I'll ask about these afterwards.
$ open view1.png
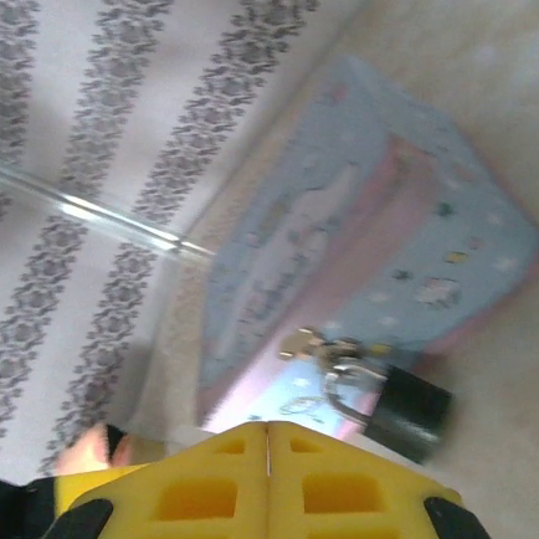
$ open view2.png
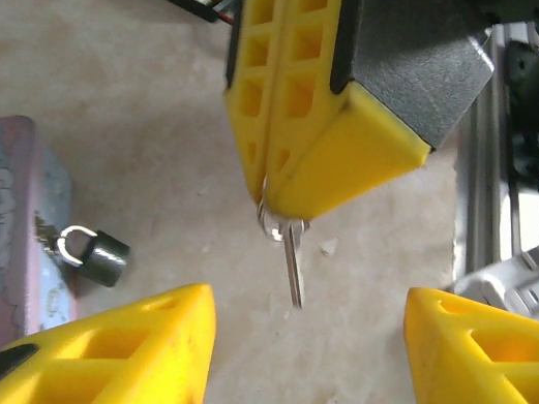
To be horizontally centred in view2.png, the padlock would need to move right.
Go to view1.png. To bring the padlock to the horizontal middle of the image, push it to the left.
